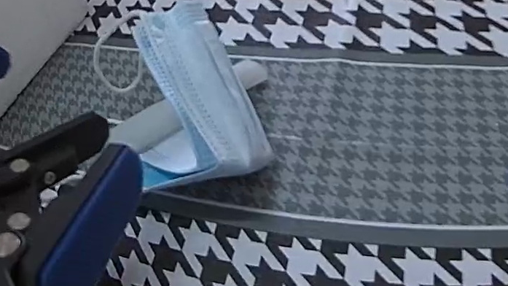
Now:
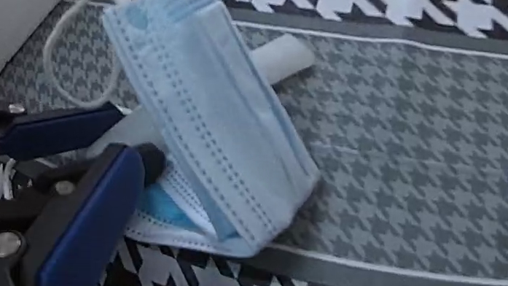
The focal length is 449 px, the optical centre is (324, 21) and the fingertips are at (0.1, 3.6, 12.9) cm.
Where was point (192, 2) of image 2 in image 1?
[191, 16]
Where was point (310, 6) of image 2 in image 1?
[265, 39]
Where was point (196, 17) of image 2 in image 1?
[195, 25]
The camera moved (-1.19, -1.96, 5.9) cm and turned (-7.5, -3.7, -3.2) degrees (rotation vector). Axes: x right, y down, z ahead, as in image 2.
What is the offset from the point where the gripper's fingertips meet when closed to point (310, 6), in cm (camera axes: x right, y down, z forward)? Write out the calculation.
Same point in image 1: (265, 39)
Lens distortion: small
Without the rotation = (265, 39) rotated by (7.5, 3.7, 3.2) degrees = (295, -22)
Shift in y = -22 − 6 = -28 px
Pixels from centre = -22 − 21 = -43 px
Depth = (focal length × move down − pixels from centre × move ahead) / shift = (449 × (-1.96) − (-43) × 5.9) / (-28) = (-880.04 − (-253.7)) / (-28) = -626.34 / (-28) = 22.4 cm
Right of the camera = (x − centre x) × depth / focal length = (310 − 324) × 22.4 / 449 = -0.7 cm
Down from the camera = (y − centre y) × depth / focal length = (6 − 21) × 22.4 / 449 = -0.7 cm
From the fingertips = (right, down, depth) − fingertips = (-0.7, -0.7, 22.4) − (0.1, 3.6, 12.9) = (-0.8, -4.3, 9.5) cm
Between the fingers? no
